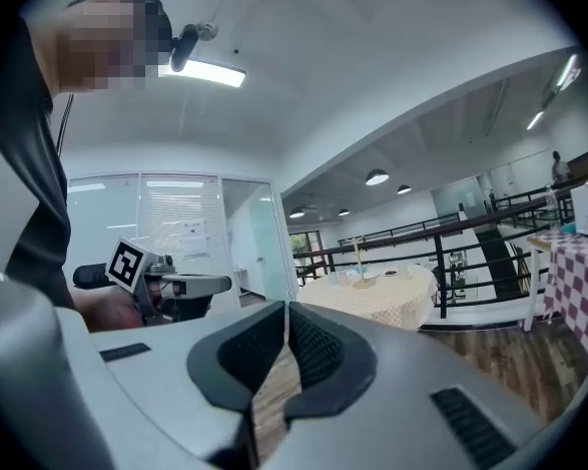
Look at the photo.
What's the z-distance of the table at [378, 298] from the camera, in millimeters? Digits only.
735

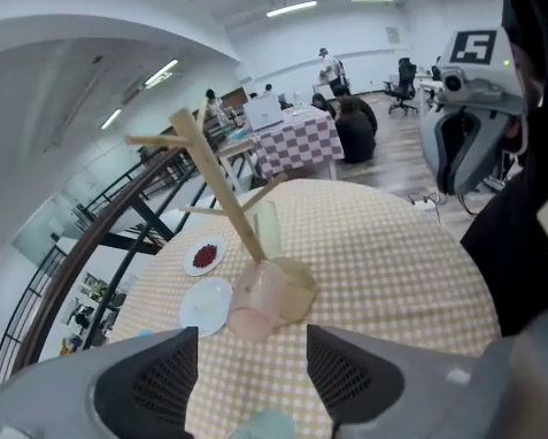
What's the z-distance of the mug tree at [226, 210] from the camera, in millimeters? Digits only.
204

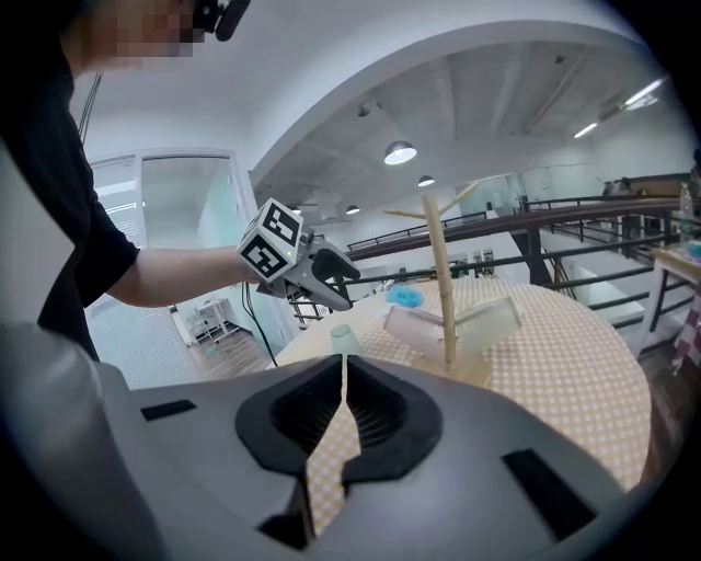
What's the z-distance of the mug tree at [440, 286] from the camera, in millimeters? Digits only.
245

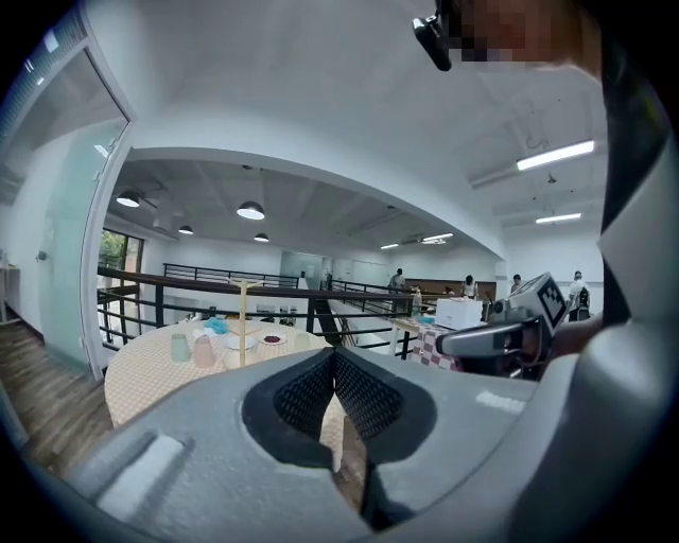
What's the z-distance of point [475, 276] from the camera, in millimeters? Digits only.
4295

